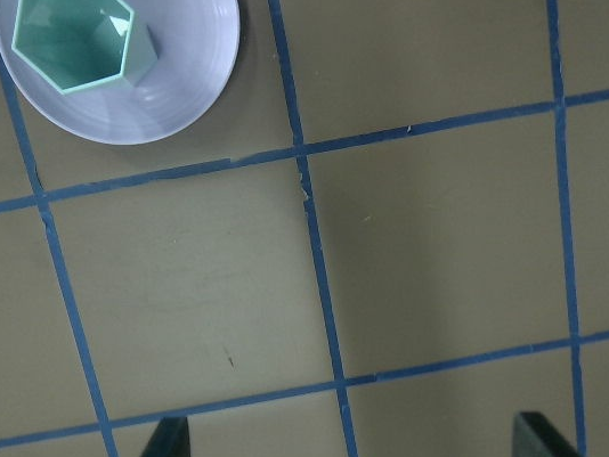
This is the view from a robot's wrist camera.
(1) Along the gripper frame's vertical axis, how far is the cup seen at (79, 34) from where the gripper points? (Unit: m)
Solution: Up by 0.192 m
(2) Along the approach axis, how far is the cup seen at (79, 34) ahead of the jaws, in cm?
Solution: 29.9 cm
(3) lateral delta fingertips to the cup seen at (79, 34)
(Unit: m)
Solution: Left by 0.203 m
